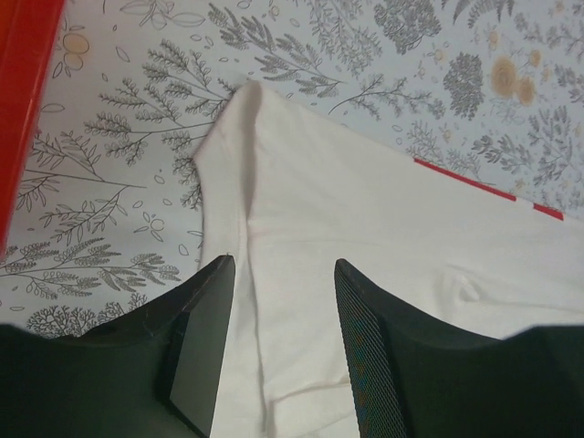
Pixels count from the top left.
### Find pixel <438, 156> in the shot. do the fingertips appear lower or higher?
lower

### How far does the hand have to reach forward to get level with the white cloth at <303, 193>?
11.1 centimetres

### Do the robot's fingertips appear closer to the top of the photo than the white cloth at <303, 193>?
no

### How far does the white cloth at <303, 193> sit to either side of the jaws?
1.5 centimetres to the right

